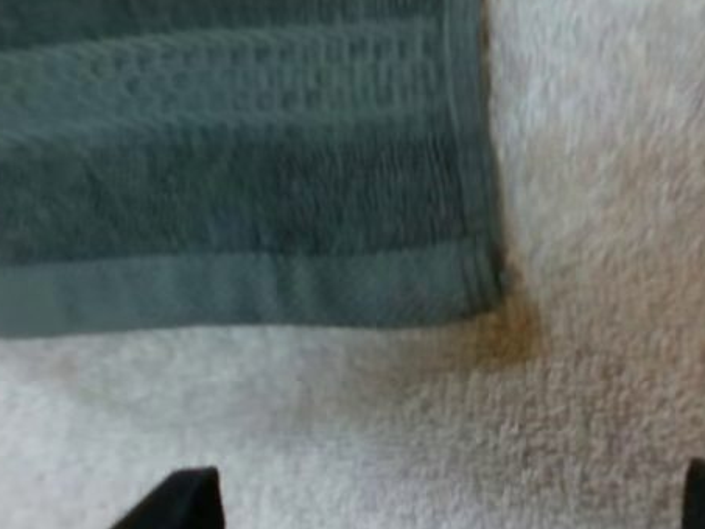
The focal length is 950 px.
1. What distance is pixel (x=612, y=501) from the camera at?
Approx. 20.8 cm
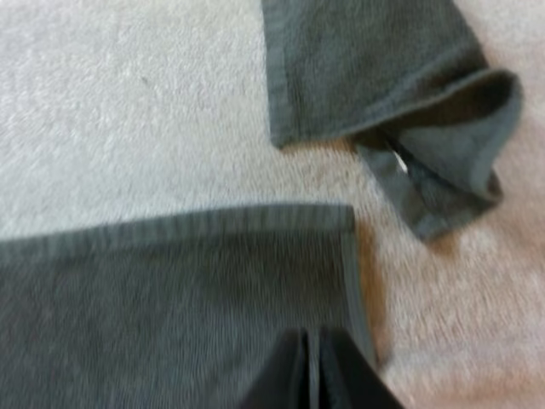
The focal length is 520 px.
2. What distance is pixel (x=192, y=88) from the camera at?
Approx. 28.2 cm
